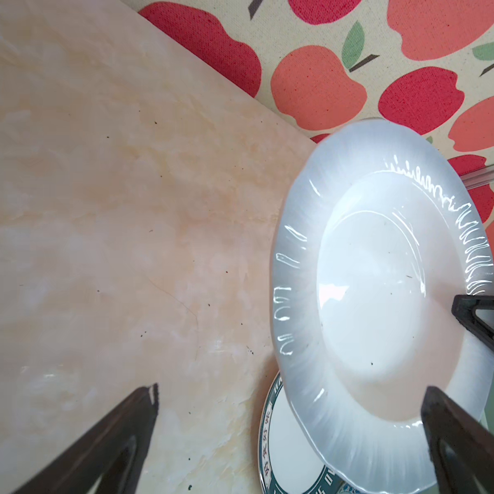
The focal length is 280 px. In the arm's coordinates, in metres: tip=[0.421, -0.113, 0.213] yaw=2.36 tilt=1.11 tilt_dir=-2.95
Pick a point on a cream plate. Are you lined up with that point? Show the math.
Cream plate: pixel (382, 242)
Going straight down, the gripper lands at: (99, 375)
Gap right in the picture: about 0.104 m
Gap up in the picture: about 0.083 m
Picture right, in the arm's axes = (cos(yaw), sin(yaw)) = (cos(2.36), sin(2.36)) = (-0.710, 0.704)
Picture up, in the arm's axes = (-sin(yaw), cos(yaw)) = (-0.704, -0.710)
Move = gap right * picture right + gap up * picture up = 0.104 * (-0.710, 0.704) + 0.083 * (-0.704, -0.710) = (-0.132, 0.014) m
Target = tip + move = (0.421, -0.113) + (-0.132, 0.014) = (0.289, -0.099) m
Distance to move = sqrt((-0.132)^2 + 0.014^2) = 0.133 m
Lined up (within 0.02 m)? 0.133 >= 0.02, so no
